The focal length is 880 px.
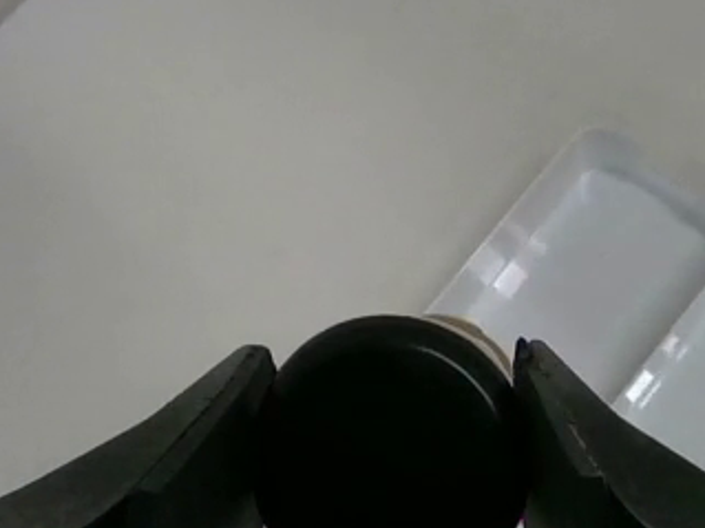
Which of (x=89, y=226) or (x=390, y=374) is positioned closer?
(x=390, y=374)

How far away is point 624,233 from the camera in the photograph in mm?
369

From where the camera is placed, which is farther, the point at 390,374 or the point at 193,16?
the point at 193,16

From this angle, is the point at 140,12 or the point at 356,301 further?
the point at 140,12

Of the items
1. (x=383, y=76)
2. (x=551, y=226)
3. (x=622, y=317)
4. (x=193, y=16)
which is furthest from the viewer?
(x=193, y=16)

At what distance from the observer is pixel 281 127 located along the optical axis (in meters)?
0.445

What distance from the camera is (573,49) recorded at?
41.1 centimetres

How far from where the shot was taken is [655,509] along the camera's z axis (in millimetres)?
76

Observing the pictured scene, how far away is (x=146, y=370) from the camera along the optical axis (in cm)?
41.9

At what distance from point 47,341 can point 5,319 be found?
29mm

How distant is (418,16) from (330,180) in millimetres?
99

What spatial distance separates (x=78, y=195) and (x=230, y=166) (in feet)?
0.283

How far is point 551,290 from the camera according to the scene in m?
0.371

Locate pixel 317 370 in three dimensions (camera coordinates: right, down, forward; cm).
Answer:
(-0.5, 1.5, 12.3)

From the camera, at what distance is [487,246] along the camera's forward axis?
15.19 inches

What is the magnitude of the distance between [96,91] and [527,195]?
0.251m

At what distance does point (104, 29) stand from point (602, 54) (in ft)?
0.917

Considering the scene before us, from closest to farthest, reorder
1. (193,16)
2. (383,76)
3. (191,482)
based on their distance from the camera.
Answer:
1. (191,482)
2. (383,76)
3. (193,16)

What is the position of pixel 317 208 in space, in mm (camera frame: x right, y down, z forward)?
(-16, -27, 422)

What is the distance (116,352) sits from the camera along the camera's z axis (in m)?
0.428

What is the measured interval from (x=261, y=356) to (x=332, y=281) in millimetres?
268

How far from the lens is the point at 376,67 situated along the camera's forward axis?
441mm

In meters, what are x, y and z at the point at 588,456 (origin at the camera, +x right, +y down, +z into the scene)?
(0.025, 0.020, 0.092)
